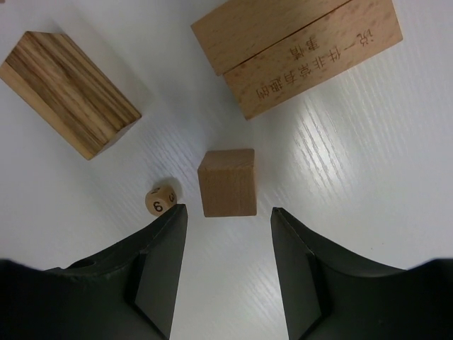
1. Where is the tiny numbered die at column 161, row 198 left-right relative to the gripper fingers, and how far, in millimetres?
That's 41mm to the left.
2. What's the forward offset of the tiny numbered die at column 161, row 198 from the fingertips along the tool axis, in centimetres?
Close to 2cm.
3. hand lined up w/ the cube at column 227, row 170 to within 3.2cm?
yes
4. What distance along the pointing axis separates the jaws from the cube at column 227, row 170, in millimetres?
About 15mm, forward only.
